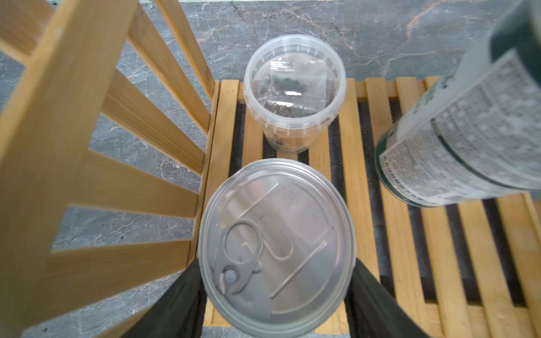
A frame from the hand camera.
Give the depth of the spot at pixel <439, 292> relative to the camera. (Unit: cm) 14.2 cm
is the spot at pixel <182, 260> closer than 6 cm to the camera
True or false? false
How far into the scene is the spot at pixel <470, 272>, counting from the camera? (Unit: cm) 15.7 cm
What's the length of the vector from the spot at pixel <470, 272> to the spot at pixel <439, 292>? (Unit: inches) 1.6 in
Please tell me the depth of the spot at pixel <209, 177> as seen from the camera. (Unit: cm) 17.4 cm
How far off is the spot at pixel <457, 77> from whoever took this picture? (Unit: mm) 91 mm
